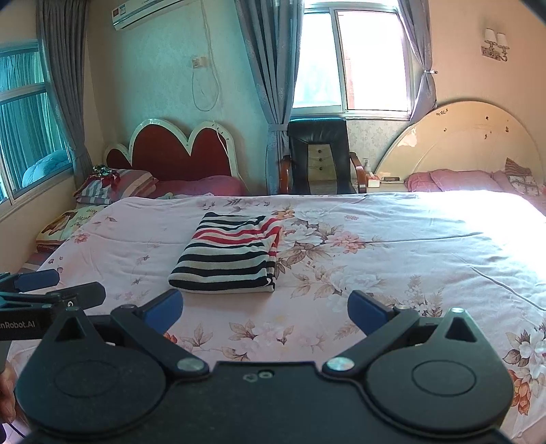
1. Please report the distance between the lens and the spot at (430, 152). No need to be exact.
6 ft
2. Depth of the spot at (344, 69) from the viewer? No need to be exact.
5 ft
3. Along the viewing direction, how far away is the spot at (209, 98)? No need to be exact.
6 ft
4. How far off is the spot at (372, 71) from whoever took this picture? No need to be exact.
5 ft
5. If I'm looking through this camera, how far away is the spot at (155, 41)? No need to be exact.
5 ft
6. farther from camera: the spot at (149, 61) than the spot at (89, 234)?
Yes
